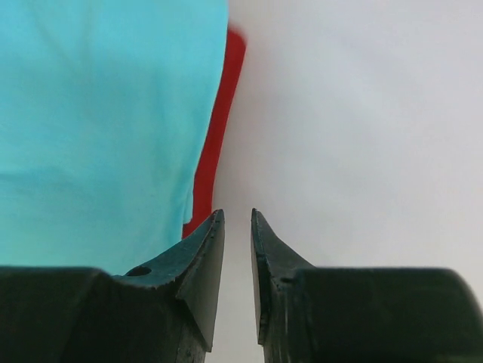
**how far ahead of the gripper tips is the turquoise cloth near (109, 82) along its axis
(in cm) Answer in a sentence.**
Moving straight along its axis, the tool tip reaches the level of the turquoise cloth near (109, 82) after 6.5 cm.

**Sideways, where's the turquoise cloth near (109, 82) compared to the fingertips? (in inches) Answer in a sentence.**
The lateral offset of the turquoise cloth near (109, 82) from the gripper fingertips is 2.8 in left.

